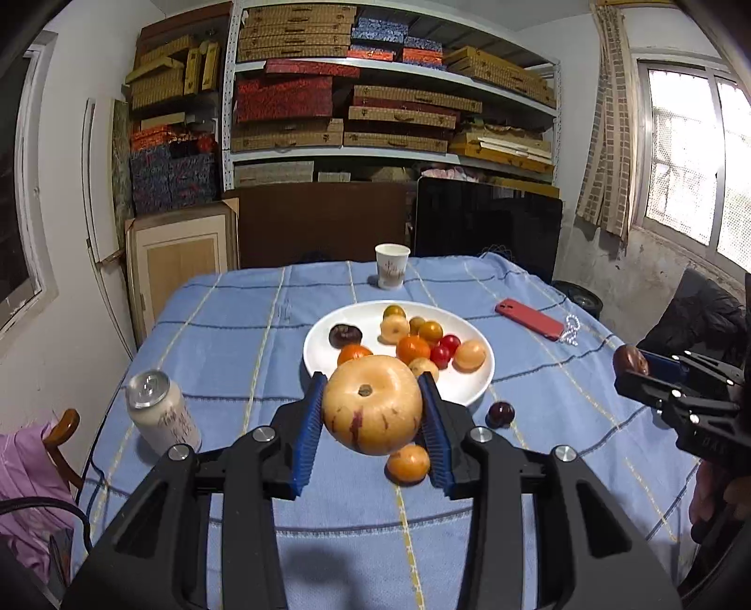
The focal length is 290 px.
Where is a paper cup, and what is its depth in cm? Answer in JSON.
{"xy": [392, 257], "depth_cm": 57.1}
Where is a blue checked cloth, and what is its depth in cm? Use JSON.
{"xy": [361, 543], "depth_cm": 18.8}
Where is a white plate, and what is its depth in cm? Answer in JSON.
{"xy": [463, 388], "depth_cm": 34.9}
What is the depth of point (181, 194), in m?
1.175
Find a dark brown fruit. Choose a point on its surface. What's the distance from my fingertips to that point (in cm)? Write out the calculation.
Where the fingertips would meet: pixel (370, 384), depth ≈ 13.1 cm
Dark brown fruit: pixel (342, 335), depth ≈ 41.1 cm
Ahead = object depth - fingertip depth = 41.1 - 13.1 = 28.0 cm
Right of the fingertips ≈ -4.0 cm
Down from the fingertips ≈ 0.3 cm
Distance = √(ahead² + right² + down²) = √(28.0² + (-4.0)² + 0.3²) = 28.3 cm
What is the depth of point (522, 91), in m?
1.153
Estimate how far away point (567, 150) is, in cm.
134.5
